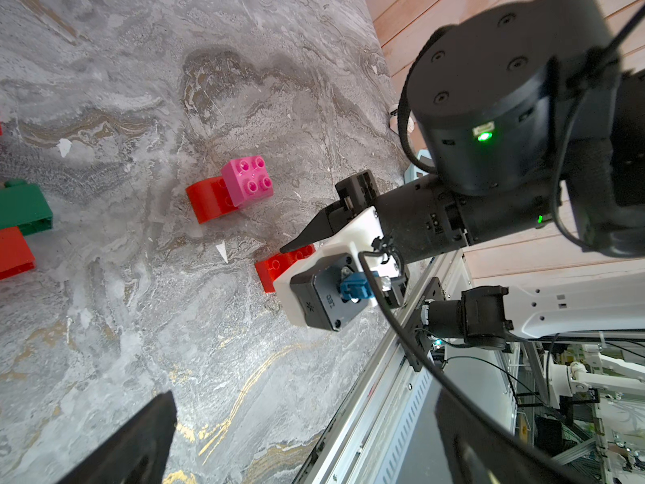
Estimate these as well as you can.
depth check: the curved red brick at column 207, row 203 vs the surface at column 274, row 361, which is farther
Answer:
the surface at column 274, row 361
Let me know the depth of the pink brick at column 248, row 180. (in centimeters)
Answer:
It's 21.7 centimeters away.
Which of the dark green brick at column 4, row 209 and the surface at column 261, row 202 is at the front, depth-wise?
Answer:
The dark green brick at column 4, row 209, I think.
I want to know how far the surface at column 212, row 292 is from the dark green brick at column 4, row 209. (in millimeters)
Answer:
Close to 137 millimeters.
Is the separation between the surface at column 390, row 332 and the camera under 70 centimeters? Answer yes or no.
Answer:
Yes
